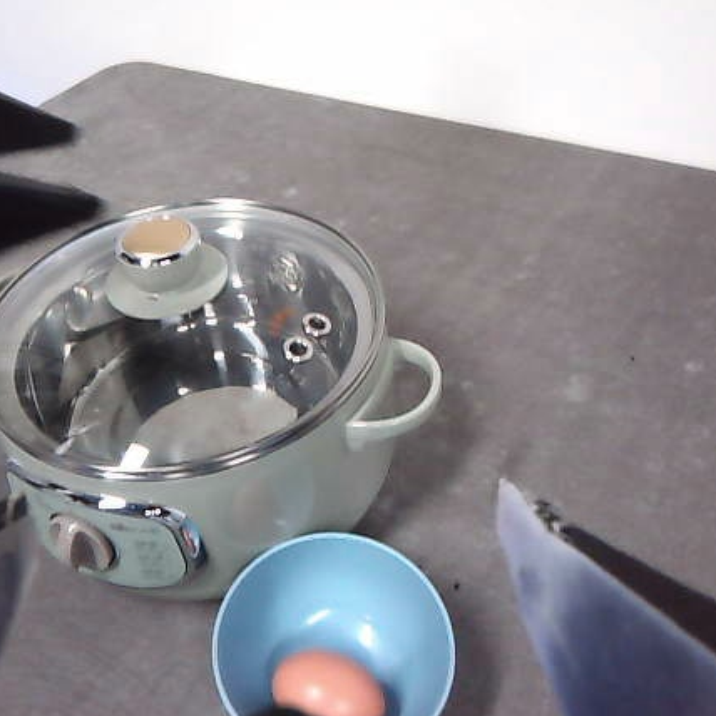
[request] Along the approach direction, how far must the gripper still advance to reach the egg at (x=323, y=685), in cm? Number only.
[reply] 18.2
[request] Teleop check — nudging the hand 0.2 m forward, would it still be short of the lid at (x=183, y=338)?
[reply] yes
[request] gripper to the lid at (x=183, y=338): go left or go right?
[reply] left
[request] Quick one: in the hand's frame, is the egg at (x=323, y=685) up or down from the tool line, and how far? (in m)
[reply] down: 0.214
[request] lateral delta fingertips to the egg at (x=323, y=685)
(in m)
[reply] right: 0.026
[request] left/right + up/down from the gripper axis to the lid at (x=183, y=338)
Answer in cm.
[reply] left: 6.3, then down: 10.2
